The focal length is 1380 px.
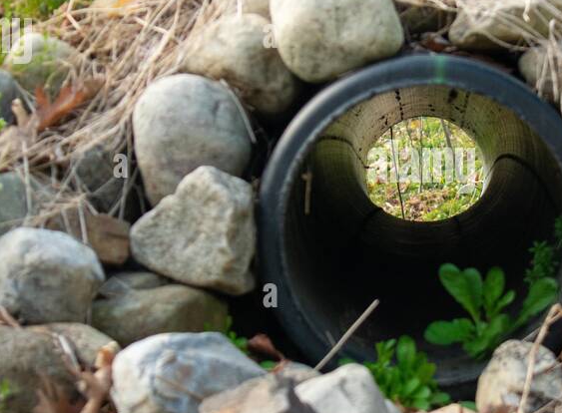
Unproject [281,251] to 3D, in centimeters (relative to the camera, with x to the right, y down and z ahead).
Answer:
(0, 16, 488)

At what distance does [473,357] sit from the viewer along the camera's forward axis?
200 inches

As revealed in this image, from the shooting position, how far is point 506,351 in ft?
15.6

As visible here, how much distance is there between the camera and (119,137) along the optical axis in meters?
5.06

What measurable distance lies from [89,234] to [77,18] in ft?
3.84

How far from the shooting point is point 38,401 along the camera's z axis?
13.1ft

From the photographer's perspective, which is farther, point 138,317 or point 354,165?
point 354,165

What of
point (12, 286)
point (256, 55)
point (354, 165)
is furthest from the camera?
point (354, 165)

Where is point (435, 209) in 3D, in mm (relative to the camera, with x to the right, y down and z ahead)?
(1010, 23, 9007)

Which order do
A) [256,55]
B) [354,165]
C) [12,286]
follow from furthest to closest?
1. [354,165]
2. [256,55]
3. [12,286]

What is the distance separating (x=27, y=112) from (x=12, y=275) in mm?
939

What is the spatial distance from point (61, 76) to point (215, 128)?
2.27 feet

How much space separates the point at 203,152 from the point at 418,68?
815 mm

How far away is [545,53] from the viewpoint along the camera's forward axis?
16.3ft

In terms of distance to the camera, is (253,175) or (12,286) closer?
(12,286)

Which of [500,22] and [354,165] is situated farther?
[354,165]

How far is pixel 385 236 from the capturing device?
253 inches

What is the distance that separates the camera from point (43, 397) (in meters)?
3.96

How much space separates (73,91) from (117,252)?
681 mm

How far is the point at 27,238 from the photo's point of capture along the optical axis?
14.5 feet

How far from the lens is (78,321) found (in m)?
4.46

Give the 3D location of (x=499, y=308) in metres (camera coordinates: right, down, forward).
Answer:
(0.83, 0.39, 5.20)

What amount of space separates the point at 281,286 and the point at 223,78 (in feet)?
2.71
